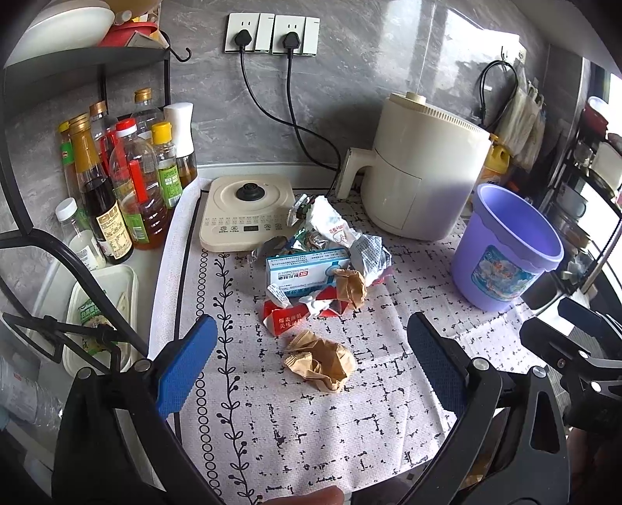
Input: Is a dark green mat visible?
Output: no
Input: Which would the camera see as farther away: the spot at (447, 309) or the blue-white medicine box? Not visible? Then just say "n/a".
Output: I think the spot at (447, 309).
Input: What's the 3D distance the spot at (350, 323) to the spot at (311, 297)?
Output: Approximately 6.5 cm.
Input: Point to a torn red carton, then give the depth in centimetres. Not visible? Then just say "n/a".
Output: (289, 317), 28.4 cm
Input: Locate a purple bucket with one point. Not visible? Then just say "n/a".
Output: (505, 248)
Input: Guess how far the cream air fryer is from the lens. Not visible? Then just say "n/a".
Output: 34.3 cm, roughly.
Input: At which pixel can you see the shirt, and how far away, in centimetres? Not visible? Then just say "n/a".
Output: n/a
